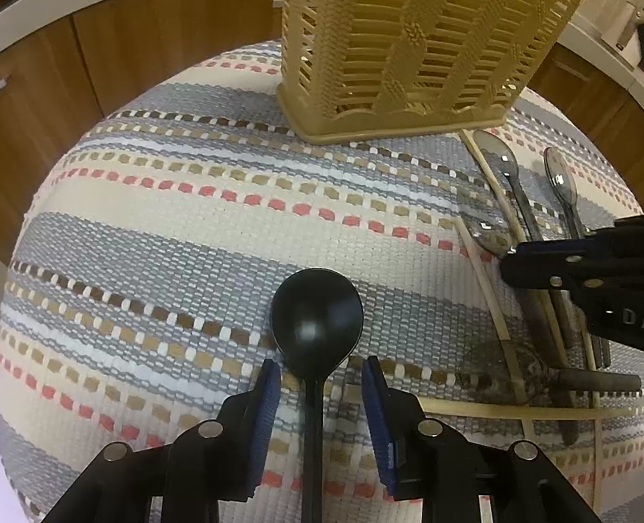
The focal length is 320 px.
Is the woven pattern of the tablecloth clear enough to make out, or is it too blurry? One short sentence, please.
The weave is clear enough to make out, with its stripes and dashes easy to see.
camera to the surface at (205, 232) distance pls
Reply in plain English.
The photo places the surface at (205, 232) at a depth of 15.3cm.
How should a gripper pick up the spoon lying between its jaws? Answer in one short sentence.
Close the jaws gently on either side of its slim handle, then lift it straight up.
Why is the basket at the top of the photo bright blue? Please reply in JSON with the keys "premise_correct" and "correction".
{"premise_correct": false, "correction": "The basket is not blue; it is a yellowish tan."}
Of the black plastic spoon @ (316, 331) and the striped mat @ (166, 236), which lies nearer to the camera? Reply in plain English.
Of the black plastic spoon @ (316, 331) and the striped mat @ (166, 236), the lower depth value goes to the black plastic spoon.
